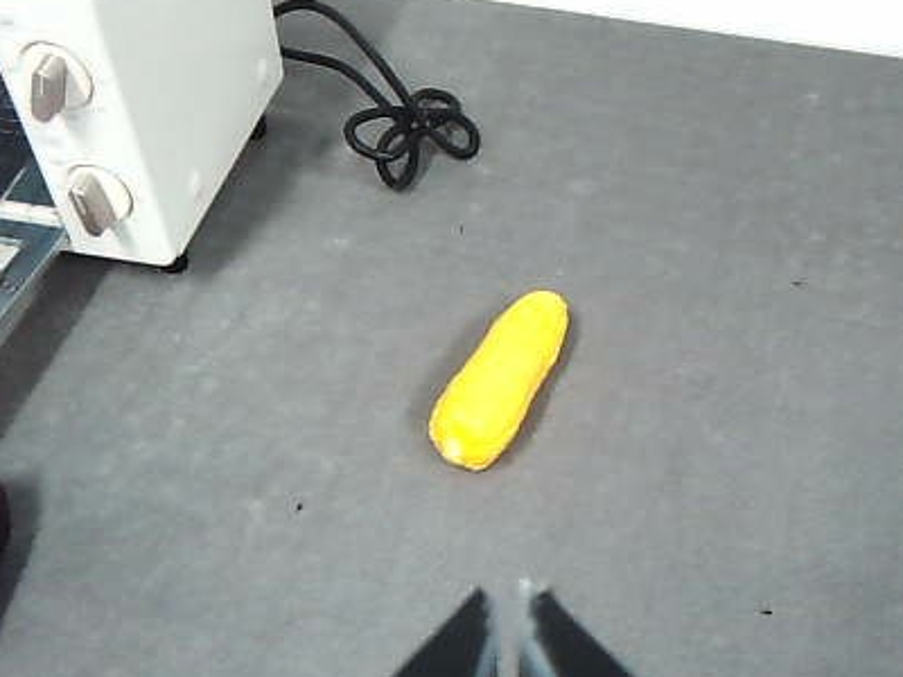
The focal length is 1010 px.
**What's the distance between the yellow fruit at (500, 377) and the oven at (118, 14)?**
25.7 centimeters

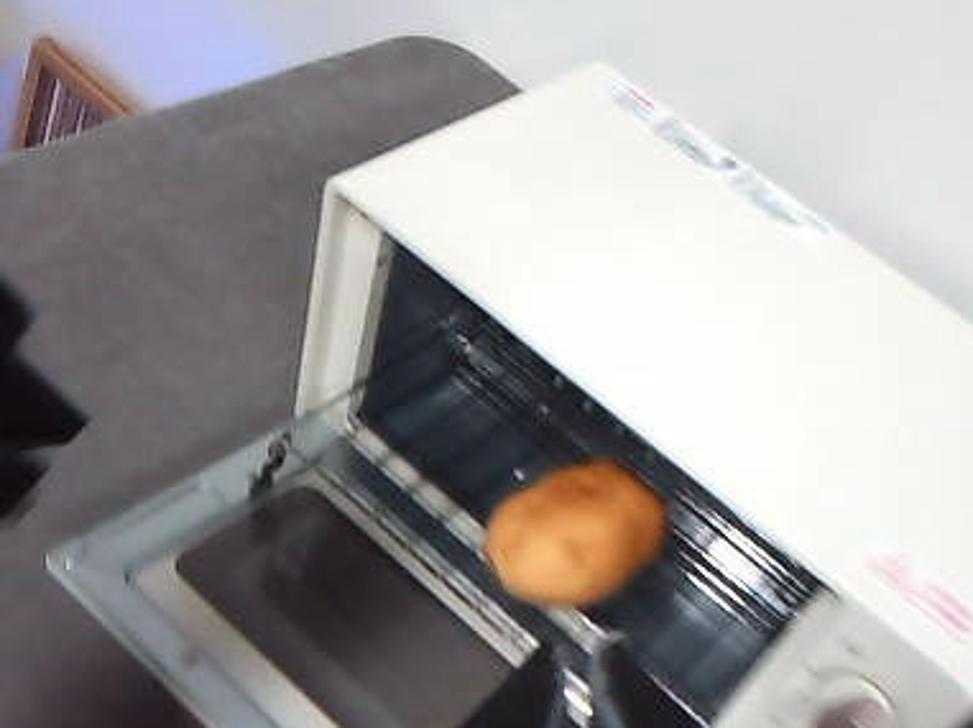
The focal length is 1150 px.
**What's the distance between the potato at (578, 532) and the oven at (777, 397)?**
10.8 centimeters

